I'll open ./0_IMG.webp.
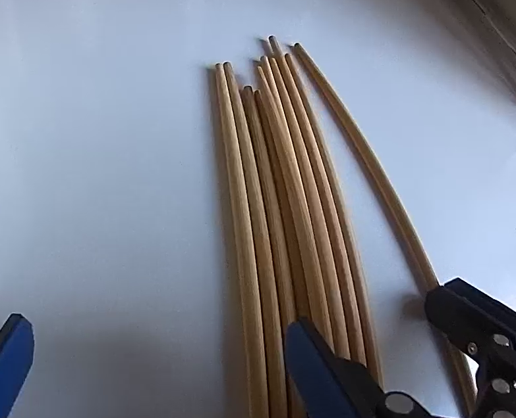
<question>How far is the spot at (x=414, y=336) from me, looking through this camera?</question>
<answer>The estimated depth of the spot at (x=414, y=336) from the camera is 17.0 cm.</answer>
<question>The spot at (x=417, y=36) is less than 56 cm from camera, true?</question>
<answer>Yes</answer>
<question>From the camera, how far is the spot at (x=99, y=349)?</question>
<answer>The camera sees the spot at (x=99, y=349) at a depth of 12.5 cm.</answer>
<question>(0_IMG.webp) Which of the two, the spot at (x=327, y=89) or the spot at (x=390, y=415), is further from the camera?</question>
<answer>Comparing the spot at (x=327, y=89) with the spot at (x=390, y=415), the object at greater depth is the spot at (x=327, y=89).</answer>
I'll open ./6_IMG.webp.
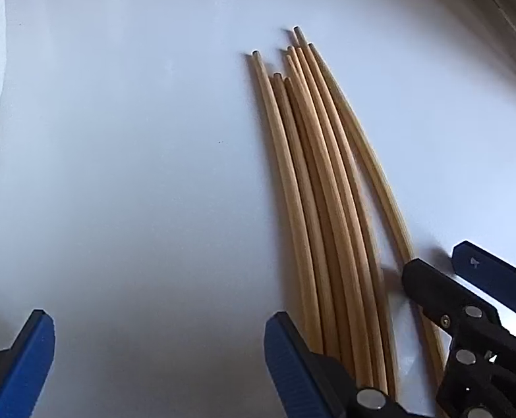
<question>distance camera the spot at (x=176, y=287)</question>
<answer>From the lens, the spot at (x=176, y=287) is about 15.0 cm away.</answer>
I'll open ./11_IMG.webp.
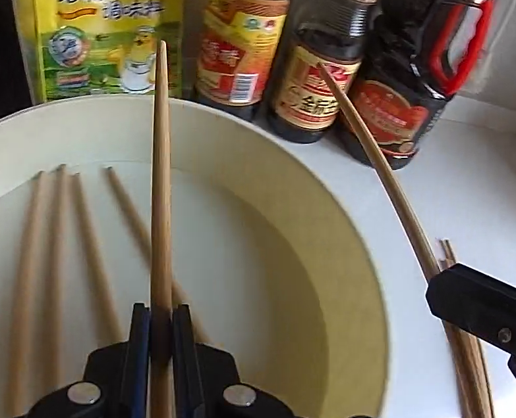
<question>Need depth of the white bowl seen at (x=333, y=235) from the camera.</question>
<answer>The white bowl seen at (x=333, y=235) is at a depth of 24.9 cm.</answer>
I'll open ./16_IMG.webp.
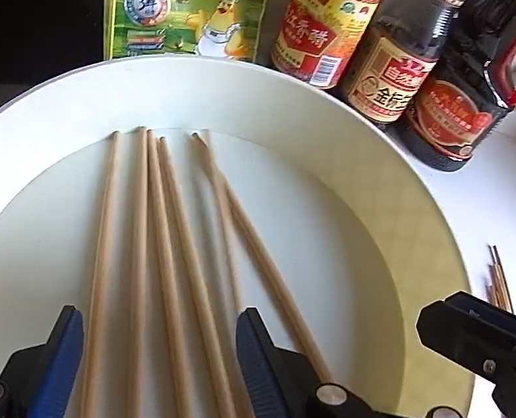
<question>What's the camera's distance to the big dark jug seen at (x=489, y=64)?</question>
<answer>The big dark jug seen at (x=489, y=64) sits 29.6 cm from the camera.</answer>
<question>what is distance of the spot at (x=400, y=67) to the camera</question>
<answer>The distance between the lens and the spot at (x=400, y=67) is 30.7 cm.</answer>
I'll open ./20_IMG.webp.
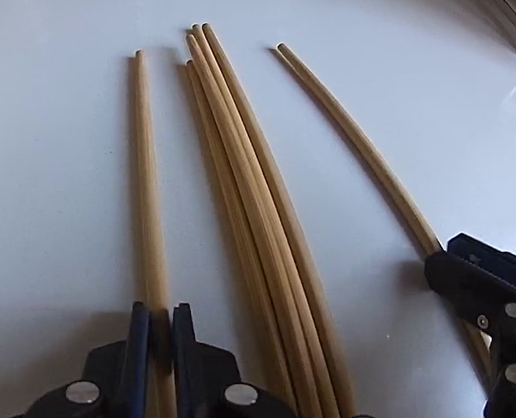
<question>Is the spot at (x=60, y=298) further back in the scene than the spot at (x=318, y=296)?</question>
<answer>No</answer>
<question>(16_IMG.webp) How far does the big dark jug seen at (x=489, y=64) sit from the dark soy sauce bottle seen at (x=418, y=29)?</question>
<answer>Between the dark soy sauce bottle seen at (x=418, y=29) and the big dark jug seen at (x=489, y=64), the distance is 7.6 cm.</answer>
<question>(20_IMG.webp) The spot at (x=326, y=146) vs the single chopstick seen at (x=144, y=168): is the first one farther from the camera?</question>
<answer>Yes</answer>
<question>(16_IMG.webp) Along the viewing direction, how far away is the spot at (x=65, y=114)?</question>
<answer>In camera coordinates, the spot at (x=65, y=114) has a depth of 21.1 cm.</answer>
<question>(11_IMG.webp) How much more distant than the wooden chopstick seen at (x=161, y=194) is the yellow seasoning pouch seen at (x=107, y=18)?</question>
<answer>From the camera, the yellow seasoning pouch seen at (x=107, y=18) is more distant than the wooden chopstick seen at (x=161, y=194) by 14.8 cm.</answer>
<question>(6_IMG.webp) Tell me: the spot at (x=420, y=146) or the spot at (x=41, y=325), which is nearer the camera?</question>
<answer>Depth-wise, of the spot at (x=420, y=146) and the spot at (x=41, y=325), the nearer is the spot at (x=41, y=325).</answer>
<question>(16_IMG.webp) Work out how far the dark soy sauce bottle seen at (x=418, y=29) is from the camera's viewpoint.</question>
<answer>From where the picture was taken, the dark soy sauce bottle seen at (x=418, y=29) is about 28.8 cm away.</answer>
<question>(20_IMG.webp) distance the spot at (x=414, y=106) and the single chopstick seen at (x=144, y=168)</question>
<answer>The single chopstick seen at (x=144, y=168) lies at a distance from the spot at (x=414, y=106) of about 15.0 cm.</answer>
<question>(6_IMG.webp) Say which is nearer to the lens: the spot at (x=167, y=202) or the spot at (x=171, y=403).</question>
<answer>Of the spot at (x=167, y=202) and the spot at (x=171, y=403), the one in front from the camera's view is the spot at (x=171, y=403).</answer>
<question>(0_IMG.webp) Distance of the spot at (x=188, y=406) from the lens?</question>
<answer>By my estimate, the spot at (x=188, y=406) is 12.6 cm from the camera.</answer>
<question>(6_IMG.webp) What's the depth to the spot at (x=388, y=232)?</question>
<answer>The spot at (x=388, y=232) is at a depth of 19.2 cm.</answer>
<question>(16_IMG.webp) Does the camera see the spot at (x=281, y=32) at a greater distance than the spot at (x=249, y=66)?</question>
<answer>Yes</answer>
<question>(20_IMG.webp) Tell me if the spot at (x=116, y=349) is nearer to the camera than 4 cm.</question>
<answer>No</answer>
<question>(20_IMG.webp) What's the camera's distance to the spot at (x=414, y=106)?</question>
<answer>The spot at (x=414, y=106) sits 20.8 cm from the camera.</answer>
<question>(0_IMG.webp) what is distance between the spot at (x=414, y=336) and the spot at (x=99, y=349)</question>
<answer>As the crow flies, the spot at (x=414, y=336) to the spot at (x=99, y=349) is 13.5 cm.</answer>
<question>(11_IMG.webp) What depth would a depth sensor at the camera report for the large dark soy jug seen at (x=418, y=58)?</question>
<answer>The depth of the large dark soy jug seen at (x=418, y=58) is 30.7 cm.</answer>
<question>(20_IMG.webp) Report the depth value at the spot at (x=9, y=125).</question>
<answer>The spot at (x=9, y=125) lies at roughly 14.3 cm from the camera.</answer>
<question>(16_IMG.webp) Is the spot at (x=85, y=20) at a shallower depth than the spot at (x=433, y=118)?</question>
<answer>Yes</answer>
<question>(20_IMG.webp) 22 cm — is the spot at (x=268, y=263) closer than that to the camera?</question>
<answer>Yes</answer>
